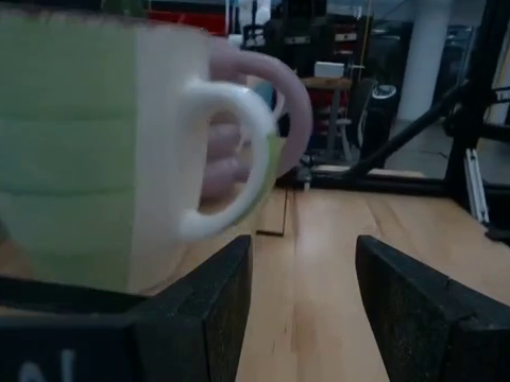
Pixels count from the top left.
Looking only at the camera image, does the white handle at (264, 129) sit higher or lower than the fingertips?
Higher
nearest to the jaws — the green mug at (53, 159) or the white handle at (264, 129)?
The white handle
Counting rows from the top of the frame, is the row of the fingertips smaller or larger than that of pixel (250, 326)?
Smaller
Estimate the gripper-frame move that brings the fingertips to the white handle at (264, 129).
Left by 1.5 cm, up by 3.6 cm and forward by 1.7 cm
